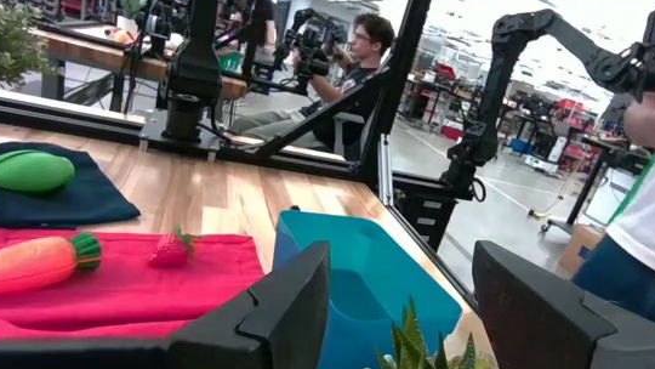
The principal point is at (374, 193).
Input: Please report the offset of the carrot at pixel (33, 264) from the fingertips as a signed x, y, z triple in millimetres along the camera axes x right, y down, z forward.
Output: (-274, 36, 192)
